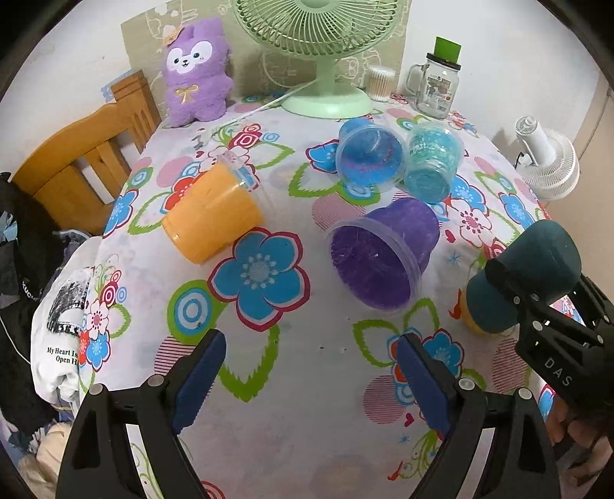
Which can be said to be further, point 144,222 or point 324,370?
point 144,222

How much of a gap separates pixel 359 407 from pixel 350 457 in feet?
0.13

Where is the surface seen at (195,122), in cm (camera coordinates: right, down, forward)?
(-21.8, -27.8, 35.1)

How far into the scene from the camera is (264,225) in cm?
22.2

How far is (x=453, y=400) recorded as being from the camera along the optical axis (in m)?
0.06

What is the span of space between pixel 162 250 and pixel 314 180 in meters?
0.18

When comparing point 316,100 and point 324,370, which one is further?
point 316,100

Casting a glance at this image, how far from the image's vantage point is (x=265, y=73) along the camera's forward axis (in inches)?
14.39

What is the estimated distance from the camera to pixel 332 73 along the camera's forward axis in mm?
311

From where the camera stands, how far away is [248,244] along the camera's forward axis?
211mm

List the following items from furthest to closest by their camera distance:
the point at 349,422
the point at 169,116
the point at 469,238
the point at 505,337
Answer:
1. the point at 169,116
2. the point at 469,238
3. the point at 505,337
4. the point at 349,422

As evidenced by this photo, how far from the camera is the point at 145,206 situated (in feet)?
0.79

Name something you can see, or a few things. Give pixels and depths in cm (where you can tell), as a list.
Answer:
- purple cup (384, 253)
- light turquoise cup (434, 165): 19.7 cm
- wooden chair (85, 154)
- blue cup (368, 154): 25.3 cm
- orange cup (211, 219): 16.5 cm

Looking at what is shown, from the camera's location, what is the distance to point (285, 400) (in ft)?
0.48

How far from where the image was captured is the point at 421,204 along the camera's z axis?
16.6cm

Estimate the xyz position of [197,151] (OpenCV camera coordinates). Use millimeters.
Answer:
(-168, -174, 294)

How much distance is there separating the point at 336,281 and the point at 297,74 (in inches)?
18.45

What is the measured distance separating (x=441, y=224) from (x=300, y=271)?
160 mm
